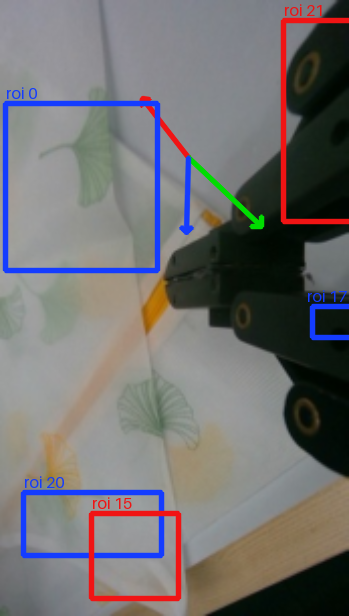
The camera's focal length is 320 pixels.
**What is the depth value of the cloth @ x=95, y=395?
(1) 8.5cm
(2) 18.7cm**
2

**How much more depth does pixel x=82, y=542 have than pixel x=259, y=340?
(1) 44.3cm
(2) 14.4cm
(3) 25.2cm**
2

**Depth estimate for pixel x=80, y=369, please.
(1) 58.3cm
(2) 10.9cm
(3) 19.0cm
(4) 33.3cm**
3

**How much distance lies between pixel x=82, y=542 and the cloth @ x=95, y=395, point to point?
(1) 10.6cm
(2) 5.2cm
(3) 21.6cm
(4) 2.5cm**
1

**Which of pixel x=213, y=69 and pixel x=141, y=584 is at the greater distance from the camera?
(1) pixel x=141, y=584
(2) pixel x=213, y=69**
1

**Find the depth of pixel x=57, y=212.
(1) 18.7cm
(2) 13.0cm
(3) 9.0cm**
1

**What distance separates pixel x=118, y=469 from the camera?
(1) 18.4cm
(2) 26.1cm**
1

